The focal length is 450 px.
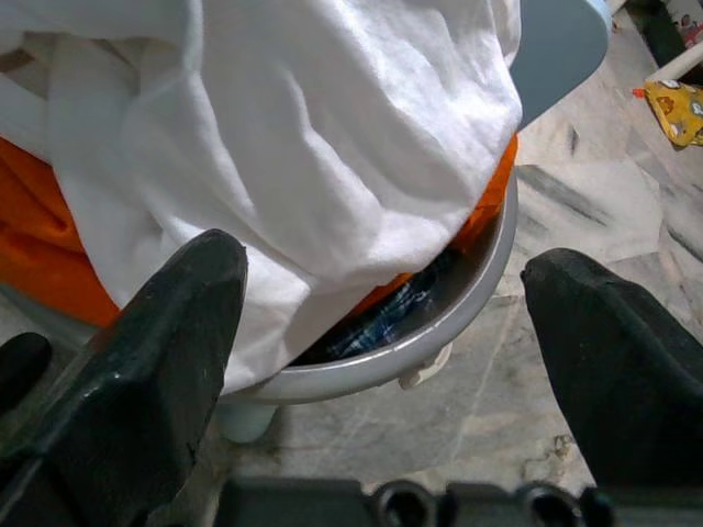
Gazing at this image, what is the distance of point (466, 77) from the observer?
0.174 m

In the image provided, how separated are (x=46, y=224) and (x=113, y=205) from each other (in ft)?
0.115

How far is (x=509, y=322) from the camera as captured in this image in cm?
98.8

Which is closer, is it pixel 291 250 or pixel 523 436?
pixel 291 250

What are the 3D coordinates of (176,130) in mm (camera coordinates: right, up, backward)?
(-55, 41, -142)

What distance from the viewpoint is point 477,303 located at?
0.911 feet

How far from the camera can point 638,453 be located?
2.65 inches

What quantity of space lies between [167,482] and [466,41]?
6.79 inches

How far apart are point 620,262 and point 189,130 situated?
4.233 feet

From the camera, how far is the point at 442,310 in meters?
0.270

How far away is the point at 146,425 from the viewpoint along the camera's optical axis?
0.062 m

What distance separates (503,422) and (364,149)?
34.16 inches

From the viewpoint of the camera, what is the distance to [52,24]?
0.130m

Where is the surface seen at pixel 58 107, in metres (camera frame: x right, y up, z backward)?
(-0.100, 0.053, -0.154)

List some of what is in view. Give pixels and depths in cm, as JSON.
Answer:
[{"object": "grey basin", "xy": [462, 307], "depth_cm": 27.1}]

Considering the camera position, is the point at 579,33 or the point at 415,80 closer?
the point at 415,80

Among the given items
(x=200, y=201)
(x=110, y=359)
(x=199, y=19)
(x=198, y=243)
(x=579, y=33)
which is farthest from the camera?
(x=579, y=33)

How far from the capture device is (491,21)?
180 millimetres
